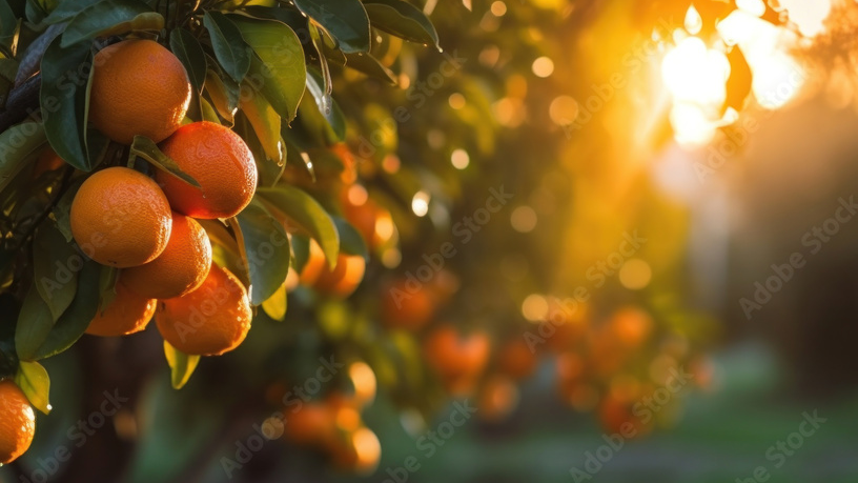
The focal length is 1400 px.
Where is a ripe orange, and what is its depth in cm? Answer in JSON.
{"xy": [209, 170], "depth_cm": 98.9}
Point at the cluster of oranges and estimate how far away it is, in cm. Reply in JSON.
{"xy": [164, 206], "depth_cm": 98.3}
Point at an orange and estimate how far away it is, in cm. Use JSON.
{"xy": [138, 92], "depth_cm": 96.8}
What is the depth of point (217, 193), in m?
1.00
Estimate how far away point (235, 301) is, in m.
1.11
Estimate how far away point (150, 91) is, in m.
0.97
